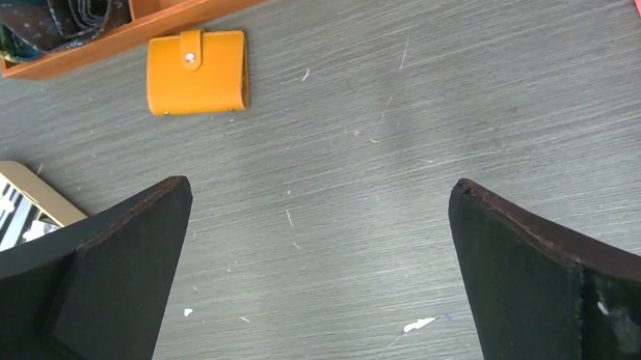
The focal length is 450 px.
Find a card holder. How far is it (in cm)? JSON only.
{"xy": [196, 60], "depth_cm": 43.2}
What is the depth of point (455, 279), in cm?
38.7
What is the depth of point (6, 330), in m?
0.065
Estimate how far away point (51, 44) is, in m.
0.428
